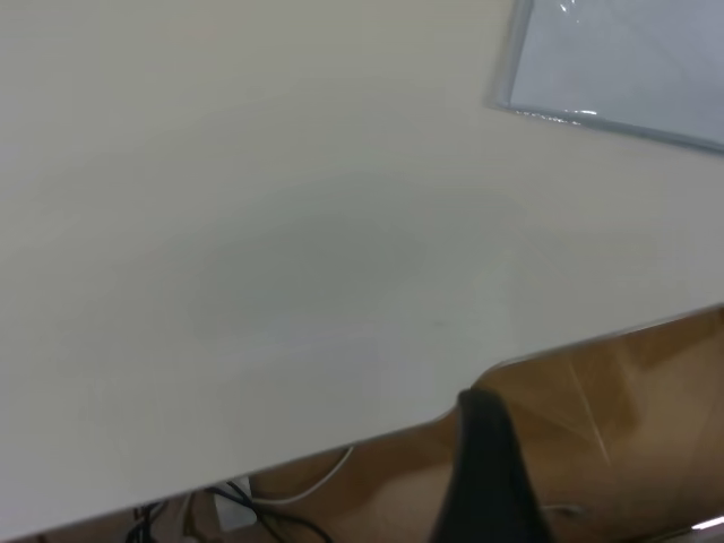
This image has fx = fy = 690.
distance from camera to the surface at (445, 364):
0.467 meters
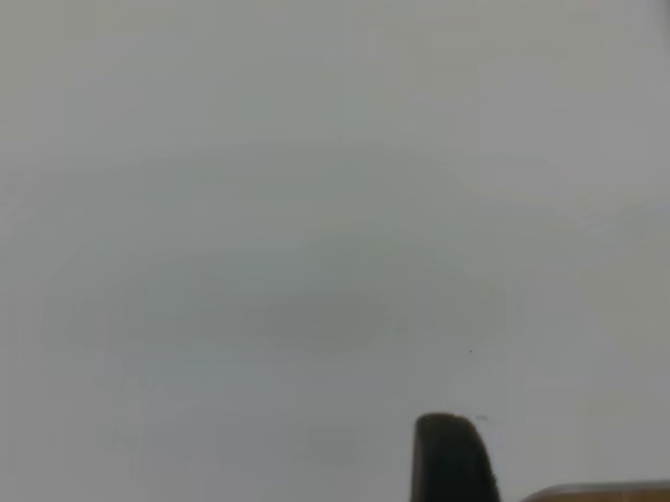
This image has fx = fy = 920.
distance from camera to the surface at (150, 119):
0.558 meters
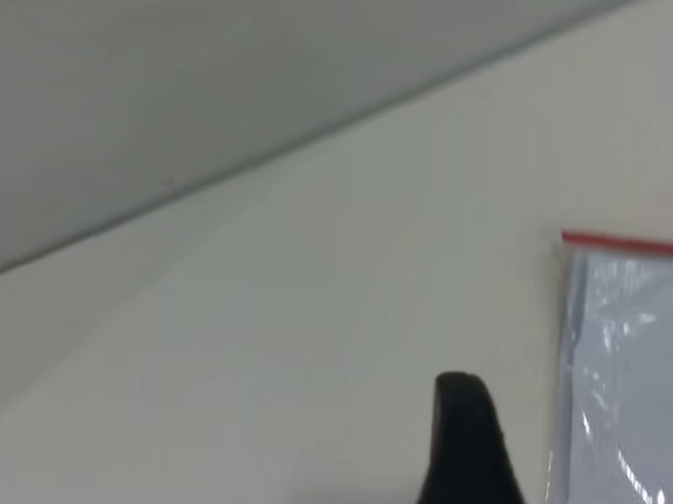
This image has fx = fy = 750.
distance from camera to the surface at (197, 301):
0.709 meters
